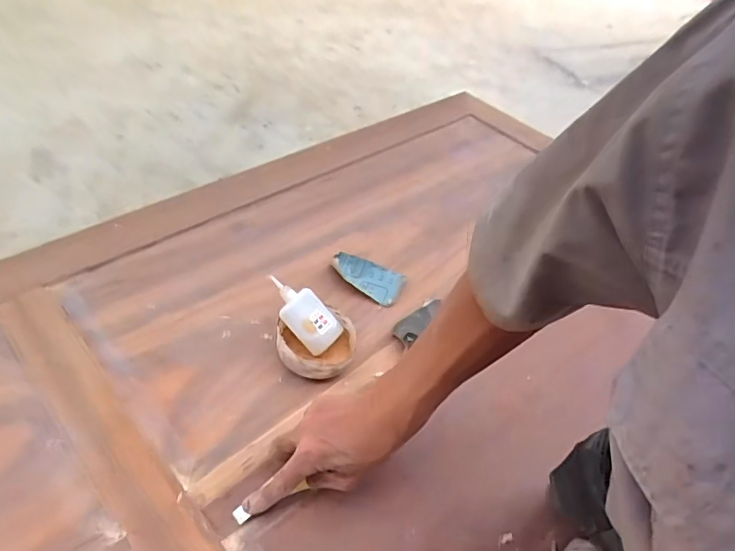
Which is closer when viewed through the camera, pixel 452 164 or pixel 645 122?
pixel 645 122

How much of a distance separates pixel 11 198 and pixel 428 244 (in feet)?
4.437

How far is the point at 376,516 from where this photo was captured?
1.557 feet

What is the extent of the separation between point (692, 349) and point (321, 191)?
721mm

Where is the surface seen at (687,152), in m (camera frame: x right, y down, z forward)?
(0.121, -0.046, 0.188)

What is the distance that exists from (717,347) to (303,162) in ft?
2.702

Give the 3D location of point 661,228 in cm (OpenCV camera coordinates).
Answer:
(12.4, -2.0, 21.1)

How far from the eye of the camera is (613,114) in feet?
0.855

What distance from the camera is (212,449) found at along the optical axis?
1.686 feet

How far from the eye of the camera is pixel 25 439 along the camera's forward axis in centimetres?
49.8

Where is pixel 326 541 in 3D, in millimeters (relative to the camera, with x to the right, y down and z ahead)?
(-38, 242, 455)

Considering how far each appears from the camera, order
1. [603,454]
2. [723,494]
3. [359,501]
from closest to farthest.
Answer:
[723,494], [603,454], [359,501]

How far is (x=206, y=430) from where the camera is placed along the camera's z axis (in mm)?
531

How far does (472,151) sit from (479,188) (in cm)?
15.6

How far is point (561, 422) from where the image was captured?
0.602m

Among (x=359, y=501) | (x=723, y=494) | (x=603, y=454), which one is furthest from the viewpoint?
(x=359, y=501)

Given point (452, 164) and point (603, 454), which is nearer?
point (603, 454)

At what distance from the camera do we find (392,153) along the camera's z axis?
3.071 feet

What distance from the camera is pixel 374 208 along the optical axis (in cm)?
83.8

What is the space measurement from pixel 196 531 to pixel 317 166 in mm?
631

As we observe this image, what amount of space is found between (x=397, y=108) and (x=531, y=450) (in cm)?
188.6

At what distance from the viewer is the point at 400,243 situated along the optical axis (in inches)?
29.99
